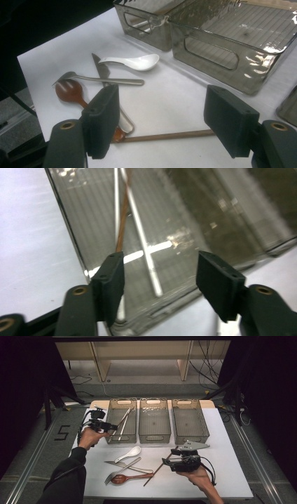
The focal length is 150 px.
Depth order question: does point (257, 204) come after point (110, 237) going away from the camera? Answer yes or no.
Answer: Yes.
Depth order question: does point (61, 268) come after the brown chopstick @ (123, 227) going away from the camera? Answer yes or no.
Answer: No.
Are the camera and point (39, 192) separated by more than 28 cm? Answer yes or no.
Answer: No.
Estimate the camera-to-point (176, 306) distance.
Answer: Around 19.3 cm.
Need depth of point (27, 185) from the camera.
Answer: Around 20.3 cm.
